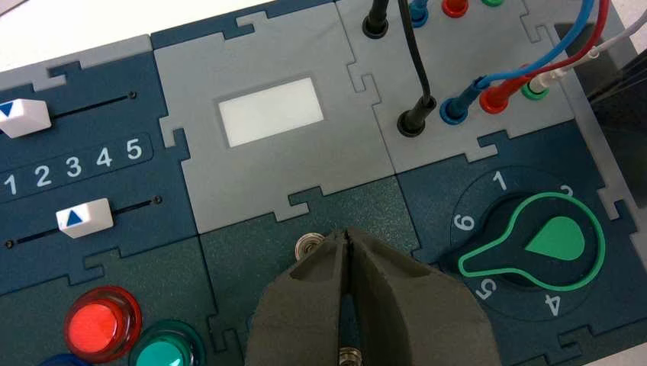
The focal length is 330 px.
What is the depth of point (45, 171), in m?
0.158
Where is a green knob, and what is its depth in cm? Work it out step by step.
Position in the image: (549, 244)
Edge pixels: (528, 279), (542, 193)
Size in the image = sqrt((542 - 528)^2 + (279 - 193)^2) = 87 px
Real size ≈ 3.7 cm
Distance from the camera = focal length * real size / size in the image = 330 * 3.7 / 87 = 14.0 cm
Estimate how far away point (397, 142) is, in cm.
16.4
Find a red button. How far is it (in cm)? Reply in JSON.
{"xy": [99, 324], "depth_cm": 14.0}
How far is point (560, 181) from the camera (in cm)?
16.3
